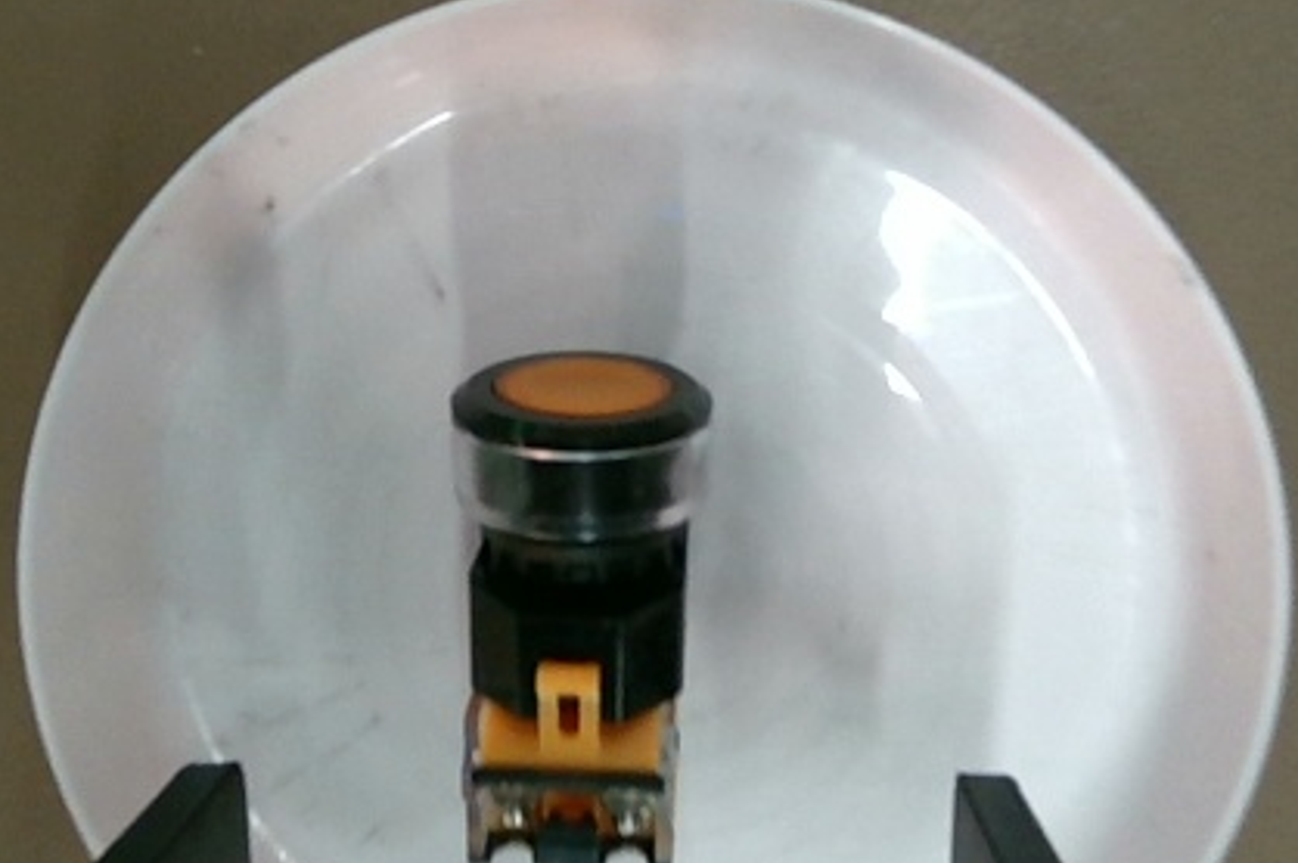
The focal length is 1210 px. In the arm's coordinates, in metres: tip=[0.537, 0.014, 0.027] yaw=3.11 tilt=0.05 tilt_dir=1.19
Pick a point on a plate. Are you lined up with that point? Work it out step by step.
Plate: pixel (989, 544)
Where the gripper would land: (611, 802)
Error right in the picture ≈ 0.057 m
Error up in the picture ≈ 0.027 m
Picture right, in the arm's axes = (cos(yaw), sin(yaw)) = (cos(3.11), sin(3.11)) = (-1.000, 0.032)
Picture up, in the arm's axes = (-sin(yaw), cos(yaw)) = (-0.032, -1.000)
Move = error right · picture right + error up · picture up = 0.057 · (-1.000, 0.032) + 0.027 · (-0.032, -1.000) = (-0.058, -0.025) m
Target = tip + move = (0.537, 0.014) + (-0.058, -0.025) = (0.479, -0.011) m
Distance to move = √((-0.058)² + (-0.025)²) = 0.063 m
Lined up (within 0.02 m)? 0.063 ≥ 0.02, so no
